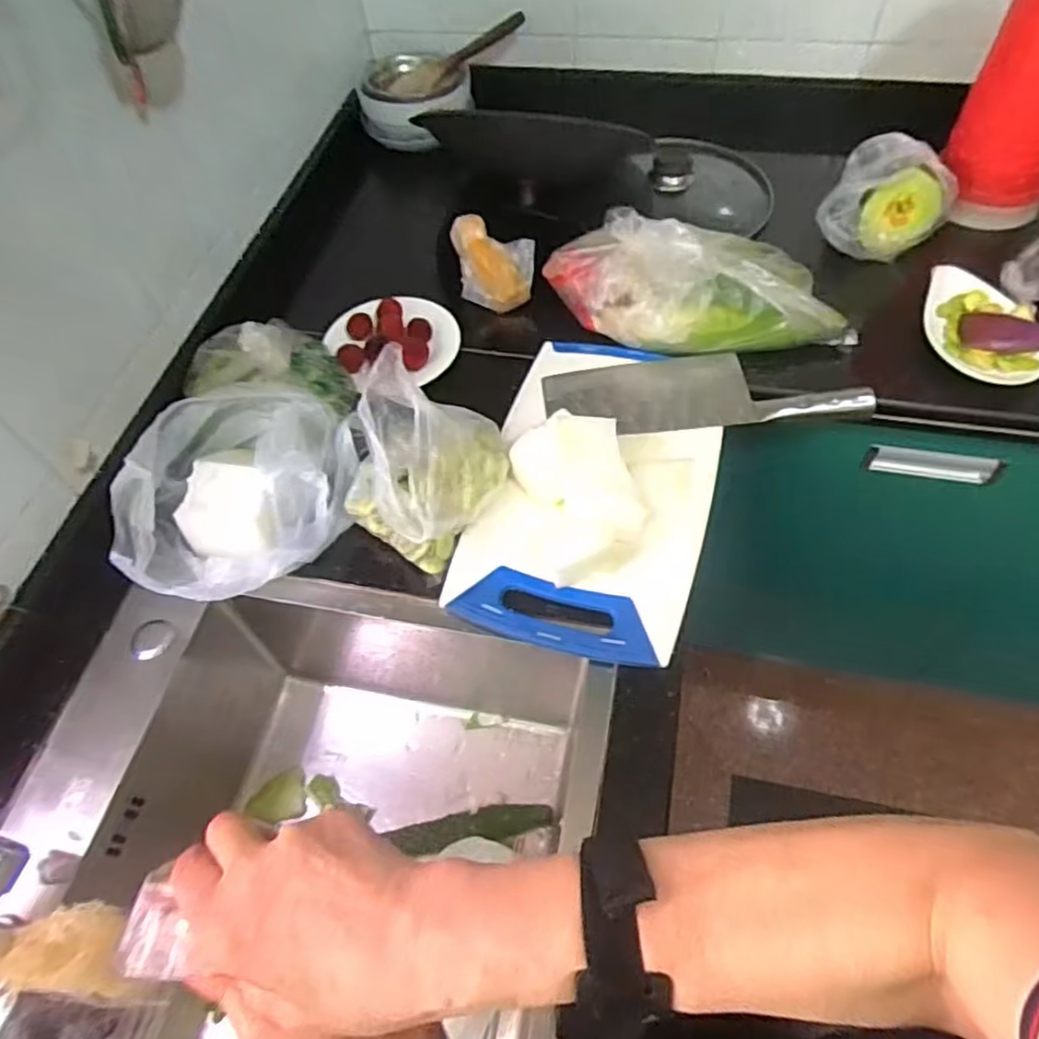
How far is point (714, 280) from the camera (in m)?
0.662
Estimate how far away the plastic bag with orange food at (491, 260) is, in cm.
80.3
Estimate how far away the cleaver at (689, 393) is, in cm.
71.3
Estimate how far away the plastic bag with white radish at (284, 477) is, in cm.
63.8
